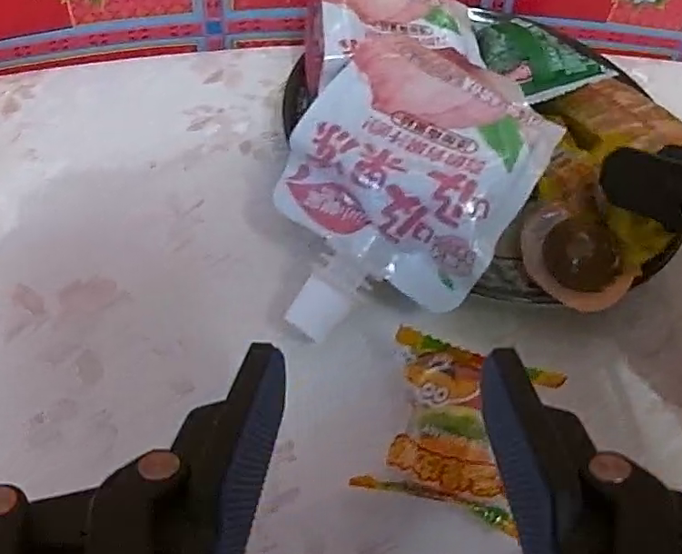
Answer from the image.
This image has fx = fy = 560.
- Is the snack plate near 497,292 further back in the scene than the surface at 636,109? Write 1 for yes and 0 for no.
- 0
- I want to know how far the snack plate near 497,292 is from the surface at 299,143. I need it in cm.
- It's about 7.5 cm.
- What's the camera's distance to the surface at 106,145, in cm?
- 21.4 cm from the camera.
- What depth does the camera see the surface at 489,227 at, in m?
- That's 0.153 m.
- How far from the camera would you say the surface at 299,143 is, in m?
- 0.162 m from the camera.
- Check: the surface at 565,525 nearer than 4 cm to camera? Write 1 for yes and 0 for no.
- 0
